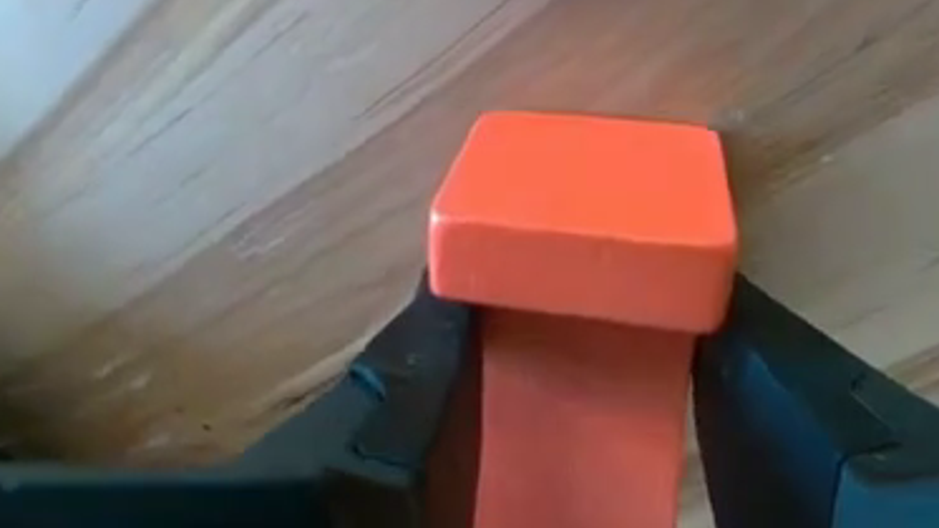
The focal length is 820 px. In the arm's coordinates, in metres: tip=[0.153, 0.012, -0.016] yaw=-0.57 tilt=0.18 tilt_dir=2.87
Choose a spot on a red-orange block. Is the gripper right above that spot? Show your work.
Red-orange block: pixel (582, 227)
Going straight down, the gripper lands at: (586, 310)
Gap right in the picture ≈ 0.001 m
Gap up in the picture ≈ 0.023 m
Picture right, in the arm's axes = (cos(yaw), sin(yaw)) = (cos(-0.57), sin(-0.57)) = (0.842, -0.540)
Picture up, in the arm's axes = (-sin(yaw), cos(yaw)) = (0.540, 0.842)
Move = gap right × picture right + gap up × picture up = 0.001 × (0.842, -0.540) + 0.023 × (0.540, 0.842) = (0.013, 0.019) m
Target = tip + move = (0.153, 0.012) + (0.013, 0.019) = (0.166, 0.031) m
Distance to move = √(0.013² + 0.019²) = 0.023 m
Lined up (within 0.02 m)? 0.023 ≥ 0.02, so no
